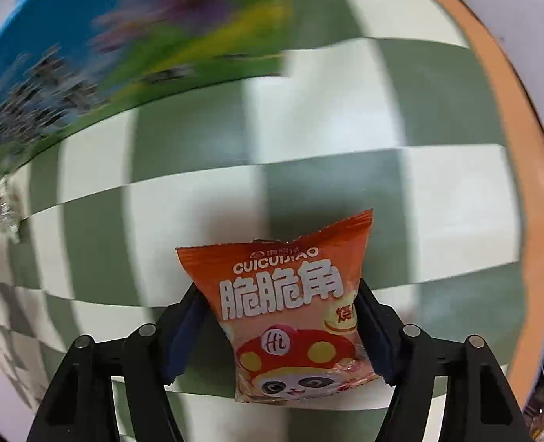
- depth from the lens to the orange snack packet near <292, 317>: 8.4 cm
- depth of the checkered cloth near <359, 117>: 11.3 cm
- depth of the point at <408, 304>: 10.5 cm
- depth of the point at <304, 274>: 8.7 cm
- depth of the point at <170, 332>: 7.5 cm
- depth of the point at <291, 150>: 11.7 cm
